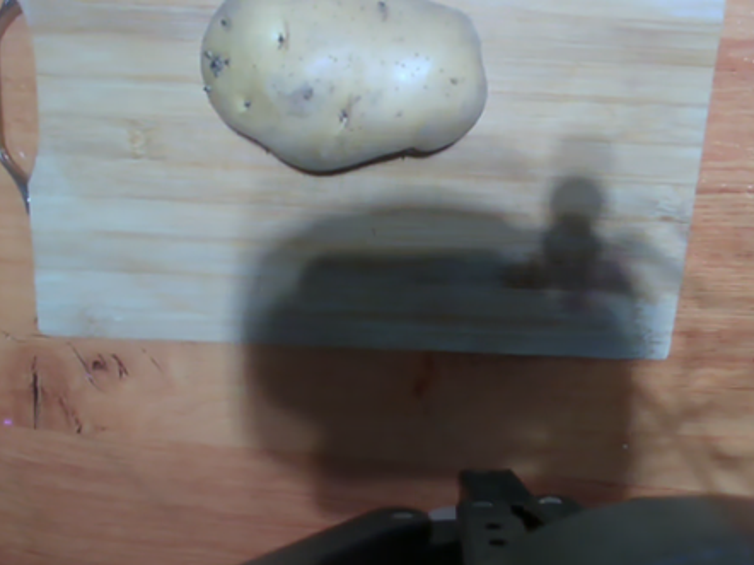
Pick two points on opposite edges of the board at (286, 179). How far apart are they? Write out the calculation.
Physical span ≈ 33.1 cm
Edge pixels: (31, 179), (696, 179)
Span in the image = 696 − 31 = 665 px
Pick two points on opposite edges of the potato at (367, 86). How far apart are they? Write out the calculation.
Physical span ≈ 11.9 cm
Edge pixels: (205, 86), (485, 86)
Span in the image = 485 − 205 = 280 px
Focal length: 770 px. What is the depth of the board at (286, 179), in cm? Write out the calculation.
Distance = focal length × physical span ÷ span in the image = 770 × 33.1 ÷ 665 = 38.3 cm
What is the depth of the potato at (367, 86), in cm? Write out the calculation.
Distance = focal length × physical span ÷ span in the image = 770 × 11.9 ÷ 280 = 32.7 cm
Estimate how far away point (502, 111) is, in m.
0.376
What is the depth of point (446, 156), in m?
0.382
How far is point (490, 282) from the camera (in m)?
0.400
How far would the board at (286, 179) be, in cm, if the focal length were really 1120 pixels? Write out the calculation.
Distance = focal length × physical span ÷ span in the image = 1120 × 33.1 ÷ 665 = 55.7 cm
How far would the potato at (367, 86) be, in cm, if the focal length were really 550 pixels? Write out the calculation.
Distance = focal length × physical span ÷ span in the image = 550 × 11.9 ÷ 280 = 23.4 cm
